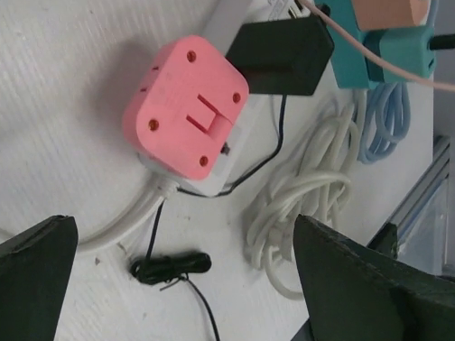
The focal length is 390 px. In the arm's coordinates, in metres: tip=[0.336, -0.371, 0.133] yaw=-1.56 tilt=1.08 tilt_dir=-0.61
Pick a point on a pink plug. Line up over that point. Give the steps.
Pink plug: at (188, 102)
Going straight down, the gripper lands at: (66, 201)
Gap right in the picture ≈ 0.037 m
Gap up in the picture ≈ 0.051 m
Picture right, in the arm's axes = (cos(yaw), sin(yaw)) = (cos(-1.56), sin(-1.56)) = (0.011, -1.000)
Picture up, in the arm's axes = (-sin(yaw), cos(yaw)) = (1.000, 0.011)
Move = gap right × picture right + gap up × picture up = 0.037 × (0.011, -1.000) + 0.051 × (1.000, 0.011) = (0.051, -0.036) m
Goal = tip + move = (0.336, -0.371) + (0.051, -0.036) = (0.387, -0.407) m
Length of the move = √(0.051² + (-0.036)²) = 0.062 m
Lined up already (within 0.02 m)? 0.062 ≥ 0.02, so no
